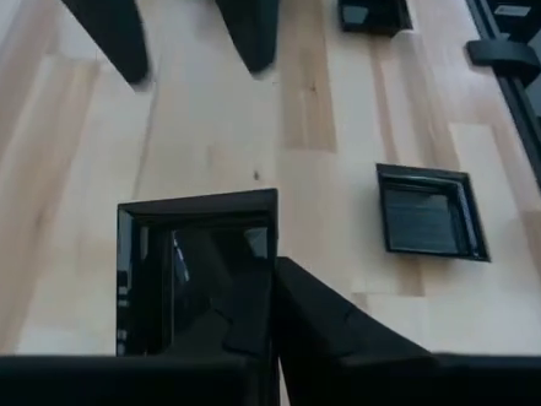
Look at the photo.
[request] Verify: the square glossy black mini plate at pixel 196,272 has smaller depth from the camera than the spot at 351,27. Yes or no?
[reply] yes
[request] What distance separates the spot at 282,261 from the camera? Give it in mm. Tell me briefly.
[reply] 102 mm, roughly.
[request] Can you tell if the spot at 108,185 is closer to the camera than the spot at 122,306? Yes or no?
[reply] no
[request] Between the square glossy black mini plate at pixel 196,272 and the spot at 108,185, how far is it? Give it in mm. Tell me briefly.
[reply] Best guess: 154 mm.
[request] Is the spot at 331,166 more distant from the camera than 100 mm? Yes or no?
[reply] yes
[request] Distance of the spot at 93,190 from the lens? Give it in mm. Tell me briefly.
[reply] Looks like 240 mm.
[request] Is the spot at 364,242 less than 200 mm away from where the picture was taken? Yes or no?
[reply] no
